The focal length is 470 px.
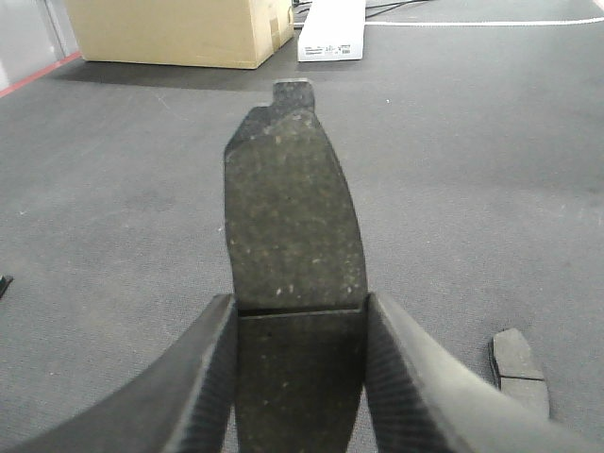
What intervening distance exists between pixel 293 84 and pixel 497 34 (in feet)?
3.642

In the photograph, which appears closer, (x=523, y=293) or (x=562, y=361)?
(x=562, y=361)

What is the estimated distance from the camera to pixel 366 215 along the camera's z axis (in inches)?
22.07

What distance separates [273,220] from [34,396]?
0.385 m

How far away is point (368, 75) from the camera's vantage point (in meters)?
0.934

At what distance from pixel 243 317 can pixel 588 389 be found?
0.355 metres

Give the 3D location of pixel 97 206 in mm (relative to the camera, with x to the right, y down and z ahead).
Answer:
(-270, -6, 622)

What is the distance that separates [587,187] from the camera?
575mm

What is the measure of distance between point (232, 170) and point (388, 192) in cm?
49.9

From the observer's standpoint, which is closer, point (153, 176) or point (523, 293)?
point (523, 293)

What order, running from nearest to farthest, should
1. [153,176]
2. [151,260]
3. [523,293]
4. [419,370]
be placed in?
1. [419,370]
2. [523,293]
3. [151,260]
4. [153,176]

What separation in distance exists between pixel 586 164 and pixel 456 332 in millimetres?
353

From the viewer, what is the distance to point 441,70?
36.61 inches

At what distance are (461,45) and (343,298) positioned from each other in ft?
3.442

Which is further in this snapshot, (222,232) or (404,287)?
(222,232)

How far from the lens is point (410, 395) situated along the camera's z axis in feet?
0.277

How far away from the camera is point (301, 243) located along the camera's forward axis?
0.118 meters

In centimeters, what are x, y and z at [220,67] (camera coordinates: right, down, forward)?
(-17.8, -31.4, 102.4)

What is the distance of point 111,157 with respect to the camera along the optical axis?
73.4 centimetres

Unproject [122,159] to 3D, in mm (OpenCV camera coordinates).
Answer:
(-277, -79, 723)

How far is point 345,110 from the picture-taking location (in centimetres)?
80.7

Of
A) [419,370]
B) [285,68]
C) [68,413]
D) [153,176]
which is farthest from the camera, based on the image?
[285,68]

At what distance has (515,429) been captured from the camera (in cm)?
6.8
